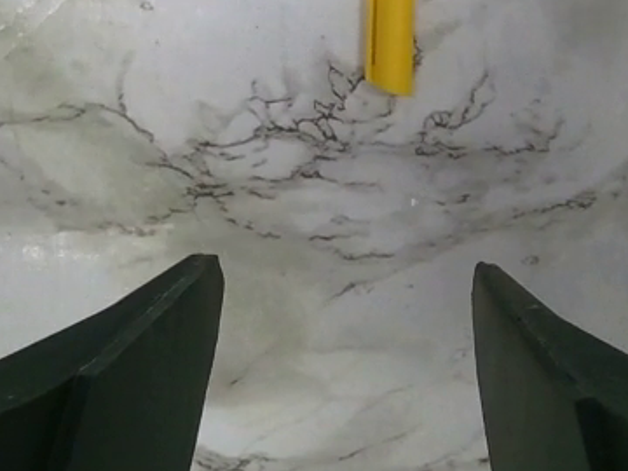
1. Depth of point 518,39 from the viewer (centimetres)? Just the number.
21.8
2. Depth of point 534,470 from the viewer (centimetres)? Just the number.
9.5
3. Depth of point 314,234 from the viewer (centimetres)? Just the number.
23.4
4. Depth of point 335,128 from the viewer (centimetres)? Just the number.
22.3
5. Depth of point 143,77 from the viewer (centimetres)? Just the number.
21.3
